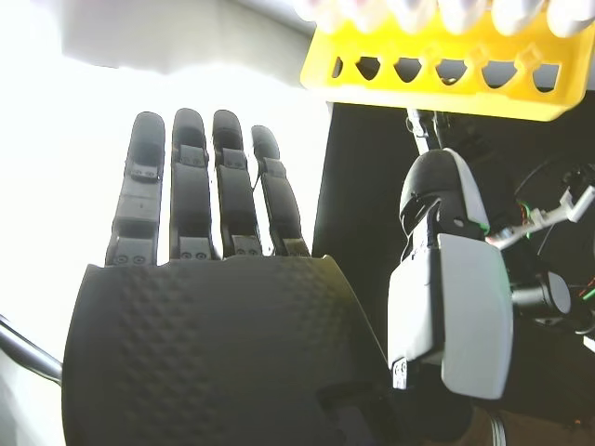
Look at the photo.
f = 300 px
Quick one: depth of the spot at pixel (125, 49) in millimeters?
=> 346 mm
Quick check: how far is the spot at pixel (296, 146) from the spot at pixel (221, 28) in millimeters?
=> 213 mm
How far does the camera sit from the spot at pixel (221, 28) in millimeters?
=> 413 mm
What's the camera depth reading for the spot at pixel (348, 126) in millimeters?
=> 600 mm
how far is the spot at pixel (348, 126) from the spot at pixel (125, 49) in real life
Report lengths in millimeters.
=> 400 mm
please estimate depth for the spot at pixel (296, 146)
Report lengths in millimeters.
=> 537 mm
distance from camera to the spot at pixel (14, 231) in millimeters?
=> 313 mm
ok so the spot at pixel (13, 96) and the spot at pixel (37, 408), which one is further away from the camera in this shot
=> The spot at pixel (37, 408)
